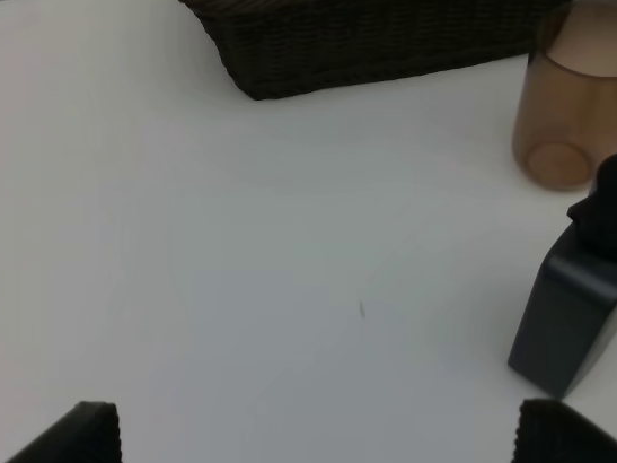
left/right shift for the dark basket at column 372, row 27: right 0.05 meters
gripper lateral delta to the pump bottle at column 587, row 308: right 0.12 meters
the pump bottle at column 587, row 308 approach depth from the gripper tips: 0.15 meters
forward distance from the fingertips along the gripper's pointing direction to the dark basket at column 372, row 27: 0.37 meters
